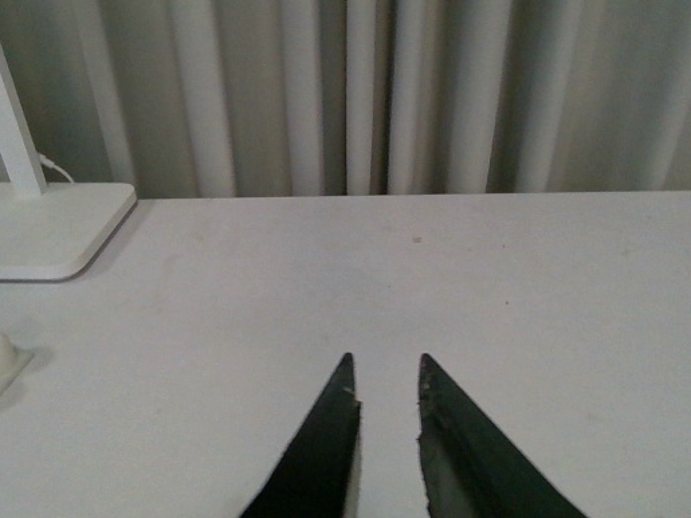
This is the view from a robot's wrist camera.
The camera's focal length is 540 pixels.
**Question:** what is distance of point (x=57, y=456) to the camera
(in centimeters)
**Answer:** 29.2

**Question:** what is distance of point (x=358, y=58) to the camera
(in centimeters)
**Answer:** 52.4

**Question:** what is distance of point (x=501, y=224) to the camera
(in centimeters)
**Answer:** 53.6

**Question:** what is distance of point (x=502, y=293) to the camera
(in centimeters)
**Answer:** 43.0

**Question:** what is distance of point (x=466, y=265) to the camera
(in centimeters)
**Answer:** 46.7

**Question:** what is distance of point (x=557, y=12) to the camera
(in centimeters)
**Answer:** 50.0

